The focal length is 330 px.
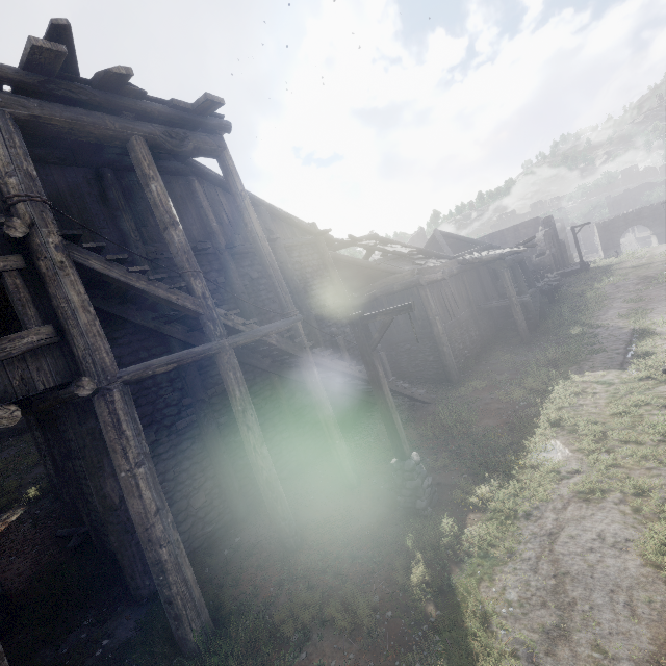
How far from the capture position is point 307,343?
933 cm

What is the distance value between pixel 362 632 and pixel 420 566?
1454 mm

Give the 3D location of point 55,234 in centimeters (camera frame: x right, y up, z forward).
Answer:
(-476, 169, 571)

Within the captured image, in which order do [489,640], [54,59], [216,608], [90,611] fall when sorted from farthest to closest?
[90,611] > [216,608] > [54,59] > [489,640]

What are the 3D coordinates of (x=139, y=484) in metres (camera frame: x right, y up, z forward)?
(-3.31, -2.59, 5.71)

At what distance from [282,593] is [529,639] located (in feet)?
14.3

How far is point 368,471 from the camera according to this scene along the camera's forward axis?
398 inches

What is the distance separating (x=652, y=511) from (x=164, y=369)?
29.7ft

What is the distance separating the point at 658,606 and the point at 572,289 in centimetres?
2786

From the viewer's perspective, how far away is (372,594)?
5.68 m

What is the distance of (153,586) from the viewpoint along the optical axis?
7363 millimetres

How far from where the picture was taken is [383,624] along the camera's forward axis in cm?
532

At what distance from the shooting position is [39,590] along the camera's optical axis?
8.05 meters

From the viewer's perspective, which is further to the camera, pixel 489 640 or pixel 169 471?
pixel 169 471

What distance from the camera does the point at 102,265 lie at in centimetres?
620

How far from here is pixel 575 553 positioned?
535 centimetres

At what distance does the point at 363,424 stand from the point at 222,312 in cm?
781

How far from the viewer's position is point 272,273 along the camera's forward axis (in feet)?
29.7

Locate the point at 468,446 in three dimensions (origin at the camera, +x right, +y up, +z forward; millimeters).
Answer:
(3983, -3342, 9766)

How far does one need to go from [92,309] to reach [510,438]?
1034 centimetres

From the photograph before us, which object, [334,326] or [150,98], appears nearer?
[150,98]

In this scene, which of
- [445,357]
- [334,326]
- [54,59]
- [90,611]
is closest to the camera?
[54,59]

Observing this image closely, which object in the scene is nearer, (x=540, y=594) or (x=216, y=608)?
(x=540, y=594)
